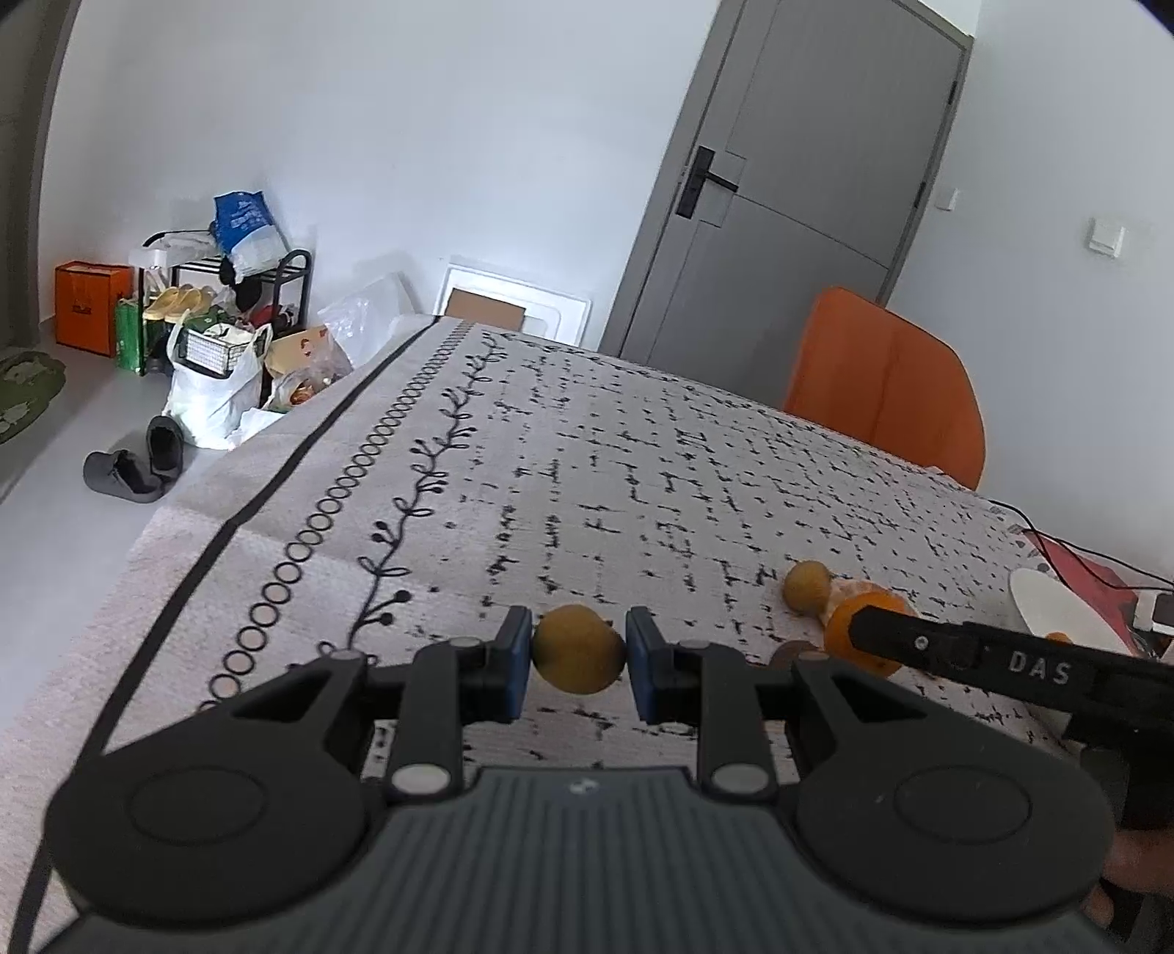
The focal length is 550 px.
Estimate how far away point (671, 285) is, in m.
1.604
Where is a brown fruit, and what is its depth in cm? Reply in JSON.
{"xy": [577, 650], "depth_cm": 12.7}
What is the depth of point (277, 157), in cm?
133.5
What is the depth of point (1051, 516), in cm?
84.3
